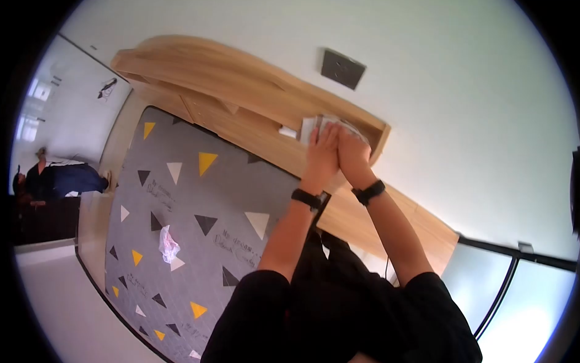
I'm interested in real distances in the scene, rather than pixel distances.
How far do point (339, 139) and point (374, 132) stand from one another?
97mm

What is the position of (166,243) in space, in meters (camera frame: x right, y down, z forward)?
(-0.727, 0.349, 0.894)

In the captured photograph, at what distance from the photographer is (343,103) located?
422 mm

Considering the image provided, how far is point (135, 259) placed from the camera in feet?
3.137

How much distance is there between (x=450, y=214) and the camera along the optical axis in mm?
787

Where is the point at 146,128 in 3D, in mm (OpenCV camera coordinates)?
(-1021, -395, 1018)

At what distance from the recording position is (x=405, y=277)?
0.830 feet

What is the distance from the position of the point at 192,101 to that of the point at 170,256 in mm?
888

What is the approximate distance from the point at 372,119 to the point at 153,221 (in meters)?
1.303

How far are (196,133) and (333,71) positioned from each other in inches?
35.99

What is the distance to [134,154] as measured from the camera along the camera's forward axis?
1.021m

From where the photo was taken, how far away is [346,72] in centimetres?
32.6

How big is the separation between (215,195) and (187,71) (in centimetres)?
65.5

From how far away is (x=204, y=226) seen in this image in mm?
965

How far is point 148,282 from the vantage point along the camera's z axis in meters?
0.945

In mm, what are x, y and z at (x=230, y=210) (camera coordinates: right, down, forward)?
(-317, 148, 965)

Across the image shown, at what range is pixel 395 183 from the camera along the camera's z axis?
80.9 cm

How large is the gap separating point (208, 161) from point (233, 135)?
0.259 metres
